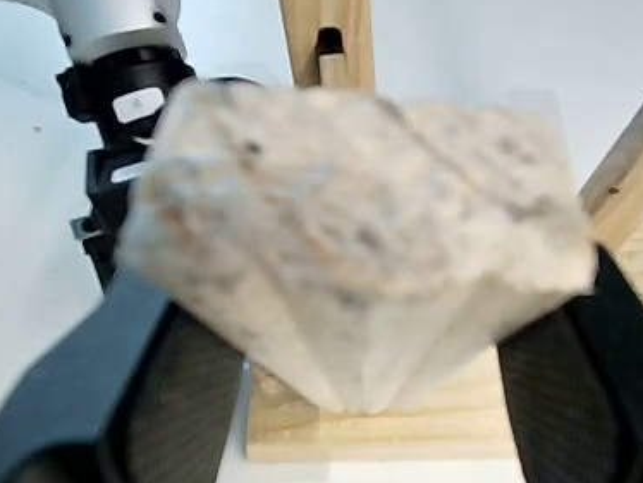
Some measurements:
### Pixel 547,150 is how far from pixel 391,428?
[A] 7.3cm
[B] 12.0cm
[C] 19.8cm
[C]

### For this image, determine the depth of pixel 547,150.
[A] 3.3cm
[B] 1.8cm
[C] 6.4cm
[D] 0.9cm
[C]

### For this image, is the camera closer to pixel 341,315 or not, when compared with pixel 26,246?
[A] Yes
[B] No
[A]

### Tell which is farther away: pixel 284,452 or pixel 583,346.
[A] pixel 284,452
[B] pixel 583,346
[A]

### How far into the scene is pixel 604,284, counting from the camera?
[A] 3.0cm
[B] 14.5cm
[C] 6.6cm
[C]

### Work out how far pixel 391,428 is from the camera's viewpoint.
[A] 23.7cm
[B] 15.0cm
[A]

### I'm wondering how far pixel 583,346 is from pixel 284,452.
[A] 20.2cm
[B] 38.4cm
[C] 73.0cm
[A]

